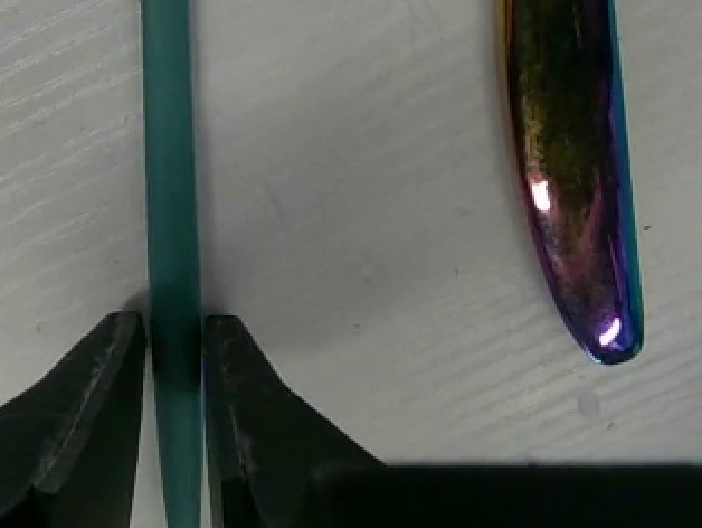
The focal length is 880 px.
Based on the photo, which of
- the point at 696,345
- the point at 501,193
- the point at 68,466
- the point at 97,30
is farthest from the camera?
the point at 696,345

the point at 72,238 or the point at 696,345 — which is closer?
the point at 72,238

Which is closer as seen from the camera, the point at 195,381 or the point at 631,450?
the point at 195,381

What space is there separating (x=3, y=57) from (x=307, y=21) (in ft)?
0.15

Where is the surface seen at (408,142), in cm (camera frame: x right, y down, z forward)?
(0.9, -1.9, 14.0)

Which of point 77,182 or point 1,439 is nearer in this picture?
point 1,439

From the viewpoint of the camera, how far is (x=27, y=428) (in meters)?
0.09

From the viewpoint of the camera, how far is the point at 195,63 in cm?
12.8

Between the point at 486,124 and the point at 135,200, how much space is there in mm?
56

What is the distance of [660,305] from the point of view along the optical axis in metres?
0.16

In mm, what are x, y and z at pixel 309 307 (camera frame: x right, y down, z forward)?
(-7, 7, 150)

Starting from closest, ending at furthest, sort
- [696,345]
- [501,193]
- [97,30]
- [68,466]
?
[68,466], [97,30], [501,193], [696,345]

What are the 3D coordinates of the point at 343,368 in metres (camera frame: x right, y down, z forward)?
(-0.002, 0.018, 0.156)

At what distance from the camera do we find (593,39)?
0.436 ft

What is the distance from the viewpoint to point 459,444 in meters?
0.17

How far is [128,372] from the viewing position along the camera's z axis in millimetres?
124

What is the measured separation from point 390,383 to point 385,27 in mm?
63

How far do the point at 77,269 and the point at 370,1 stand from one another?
0.06 m

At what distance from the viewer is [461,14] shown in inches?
5.22

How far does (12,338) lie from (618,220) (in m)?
0.10

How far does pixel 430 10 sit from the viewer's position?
13.1 centimetres

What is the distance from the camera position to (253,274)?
5.71 inches

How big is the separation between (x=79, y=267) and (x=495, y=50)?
0.07 m
